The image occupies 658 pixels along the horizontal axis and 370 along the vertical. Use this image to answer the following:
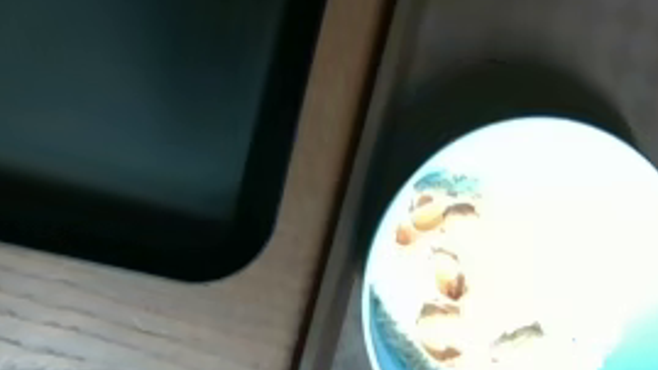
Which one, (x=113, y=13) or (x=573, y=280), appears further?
(x=573, y=280)

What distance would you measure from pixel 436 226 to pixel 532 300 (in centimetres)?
4.6

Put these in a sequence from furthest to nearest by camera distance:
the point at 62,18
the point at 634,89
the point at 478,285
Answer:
1. the point at 634,89
2. the point at 478,285
3. the point at 62,18

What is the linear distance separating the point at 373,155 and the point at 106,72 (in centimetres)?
10.2

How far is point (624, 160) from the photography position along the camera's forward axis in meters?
0.274

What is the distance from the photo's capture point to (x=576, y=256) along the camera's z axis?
0.987ft

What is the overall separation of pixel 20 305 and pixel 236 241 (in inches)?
3.17

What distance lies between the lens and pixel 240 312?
11.71 inches

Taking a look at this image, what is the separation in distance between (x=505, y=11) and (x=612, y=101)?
5.7 cm

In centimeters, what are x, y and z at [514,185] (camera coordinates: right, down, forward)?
(6.9, 0.0, 29.8)

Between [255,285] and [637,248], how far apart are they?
0.460ft

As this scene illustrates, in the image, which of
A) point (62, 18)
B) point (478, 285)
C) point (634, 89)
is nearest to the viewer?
point (62, 18)

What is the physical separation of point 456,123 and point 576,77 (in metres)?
0.053

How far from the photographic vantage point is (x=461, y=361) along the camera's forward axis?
297mm

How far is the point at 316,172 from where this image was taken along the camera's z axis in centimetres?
30.0

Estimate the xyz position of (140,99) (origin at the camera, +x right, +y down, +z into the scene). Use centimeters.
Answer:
(-6.8, -3.1, 28.4)

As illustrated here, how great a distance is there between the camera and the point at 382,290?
0.969 feet

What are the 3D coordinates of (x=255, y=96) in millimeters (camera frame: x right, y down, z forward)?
(-27, -32, 292)

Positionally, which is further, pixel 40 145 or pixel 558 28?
pixel 558 28

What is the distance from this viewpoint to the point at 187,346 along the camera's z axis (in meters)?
0.294

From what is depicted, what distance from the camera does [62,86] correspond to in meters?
0.278

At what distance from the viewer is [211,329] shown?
296 mm
